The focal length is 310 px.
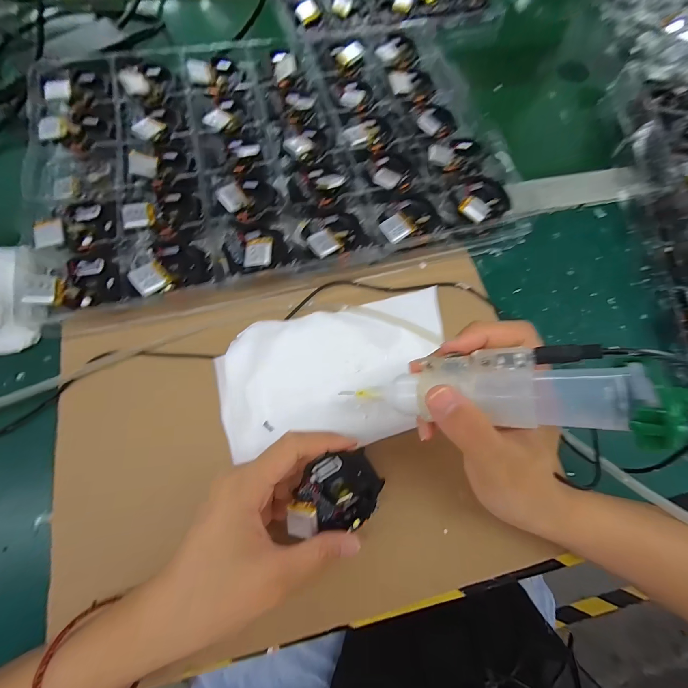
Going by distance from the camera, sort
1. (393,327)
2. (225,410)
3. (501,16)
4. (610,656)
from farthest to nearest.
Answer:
(610,656), (501,16), (393,327), (225,410)

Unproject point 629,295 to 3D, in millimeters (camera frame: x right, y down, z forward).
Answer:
(278, -47, 303)

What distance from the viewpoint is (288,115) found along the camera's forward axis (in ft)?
1.081

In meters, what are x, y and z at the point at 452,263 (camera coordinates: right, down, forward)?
(0.105, -0.078, 0.300)

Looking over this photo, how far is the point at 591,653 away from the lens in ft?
2.592

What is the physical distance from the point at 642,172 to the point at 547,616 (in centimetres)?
52.5

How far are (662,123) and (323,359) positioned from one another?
42.0 cm

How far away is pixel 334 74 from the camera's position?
354mm

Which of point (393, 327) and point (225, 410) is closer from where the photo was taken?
point (225, 410)

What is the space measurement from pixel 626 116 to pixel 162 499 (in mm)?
648

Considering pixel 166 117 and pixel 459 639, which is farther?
pixel 166 117

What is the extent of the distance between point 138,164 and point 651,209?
508 mm

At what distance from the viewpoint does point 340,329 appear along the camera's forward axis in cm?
26.8

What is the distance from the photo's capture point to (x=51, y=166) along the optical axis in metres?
0.301

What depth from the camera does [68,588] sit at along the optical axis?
217 millimetres

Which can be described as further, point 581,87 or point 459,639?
point 581,87

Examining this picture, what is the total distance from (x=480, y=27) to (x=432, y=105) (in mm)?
238

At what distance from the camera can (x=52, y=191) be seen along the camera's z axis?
0.297 m

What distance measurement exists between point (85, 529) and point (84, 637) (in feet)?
0.334

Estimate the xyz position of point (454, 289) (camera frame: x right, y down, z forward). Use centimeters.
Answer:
(10.2, -5.0, 29.0)

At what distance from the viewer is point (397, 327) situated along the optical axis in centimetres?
27.6

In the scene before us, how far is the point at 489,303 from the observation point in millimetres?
289

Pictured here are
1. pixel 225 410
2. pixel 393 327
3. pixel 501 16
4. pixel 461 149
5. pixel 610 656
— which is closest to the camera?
pixel 225 410
